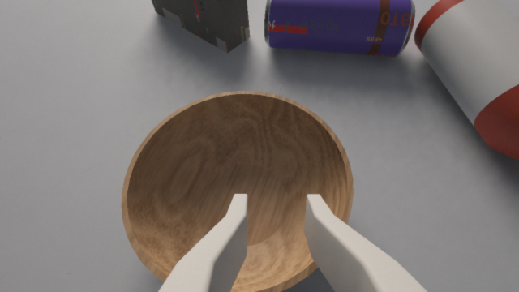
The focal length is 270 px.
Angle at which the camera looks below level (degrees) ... 56
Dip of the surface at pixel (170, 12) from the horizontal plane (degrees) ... 90
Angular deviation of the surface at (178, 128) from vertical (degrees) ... 12
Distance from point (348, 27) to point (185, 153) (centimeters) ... 18
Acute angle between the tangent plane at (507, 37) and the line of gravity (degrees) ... 70
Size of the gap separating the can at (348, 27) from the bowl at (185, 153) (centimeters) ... 10
